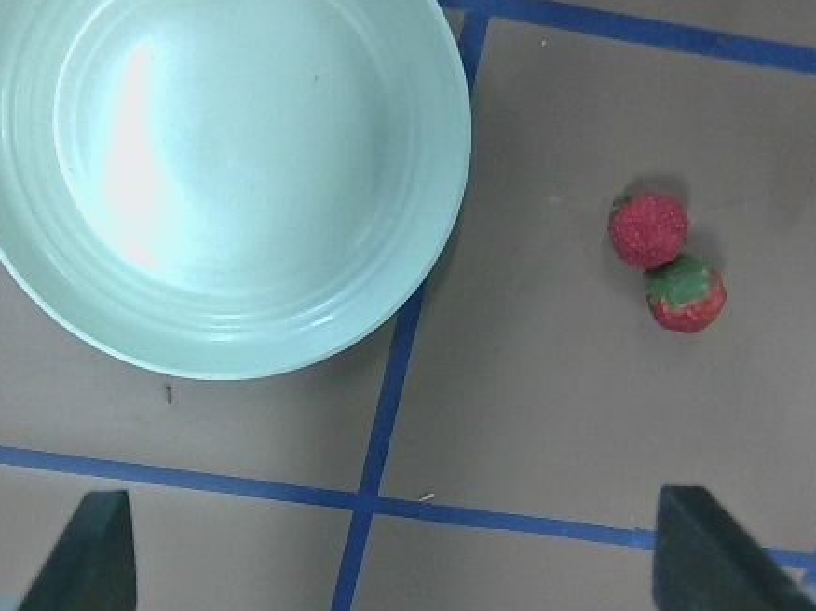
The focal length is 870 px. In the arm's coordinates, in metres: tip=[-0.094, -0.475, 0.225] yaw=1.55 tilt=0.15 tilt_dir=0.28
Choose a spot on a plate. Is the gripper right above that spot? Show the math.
Plate: pixel (213, 116)
Going straight down, the gripper lands at: (344, 211)
Gap right in the picture: about -0.053 m
Gap up in the picture: about 0.041 m
Picture right, in the arm's axes = (cos(yaw), sin(yaw)) = (cos(1.55), sin(1.55)) = (0.021, 1.000)
Picture up, in the arm's axes = (-sin(yaw), cos(yaw)) = (-1.000, 0.021)
Move = gap right * picture right + gap up * picture up = -0.053 * (0.021, 1.000) + 0.041 * (-1.000, 0.021) = (-0.042, -0.052) m
Target = tip + move = (-0.094, -0.475) + (-0.042, -0.052) = (-0.136, -0.527) m
Distance to move = sqrt((-0.042)^2 + (-0.052)^2) = 0.067 m
Lined up (within 0.02 m)? 0.067 >= 0.02, so no
